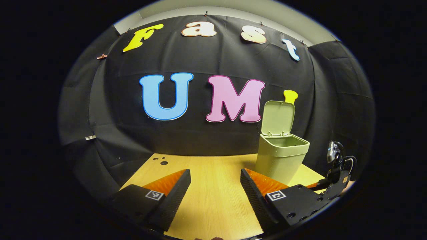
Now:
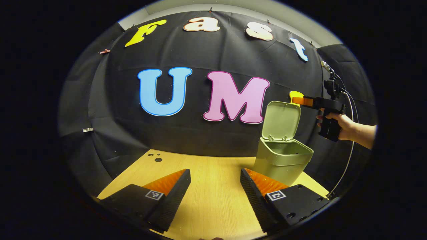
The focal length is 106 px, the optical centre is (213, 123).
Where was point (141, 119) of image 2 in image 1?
[144, 124]
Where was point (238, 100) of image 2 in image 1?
[237, 101]
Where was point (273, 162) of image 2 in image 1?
[274, 154]
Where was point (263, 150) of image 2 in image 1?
[263, 144]
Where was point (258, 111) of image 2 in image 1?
[256, 111]
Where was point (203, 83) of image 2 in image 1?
[204, 87]
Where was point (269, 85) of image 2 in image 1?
[265, 86]
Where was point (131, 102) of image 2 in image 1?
[133, 108]
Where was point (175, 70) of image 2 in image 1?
[177, 76]
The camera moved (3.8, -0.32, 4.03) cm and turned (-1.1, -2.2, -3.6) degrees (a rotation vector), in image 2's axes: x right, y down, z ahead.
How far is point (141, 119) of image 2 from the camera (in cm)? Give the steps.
Same point in image 1: (144, 124)
Lens distortion: too large to triangulate
Depth by eye ≈ 57.2 cm
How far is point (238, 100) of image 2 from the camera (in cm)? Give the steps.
Same point in image 1: (237, 101)
Lens distortion: too large to triangulate
Depth by eye ≈ 56.7 cm
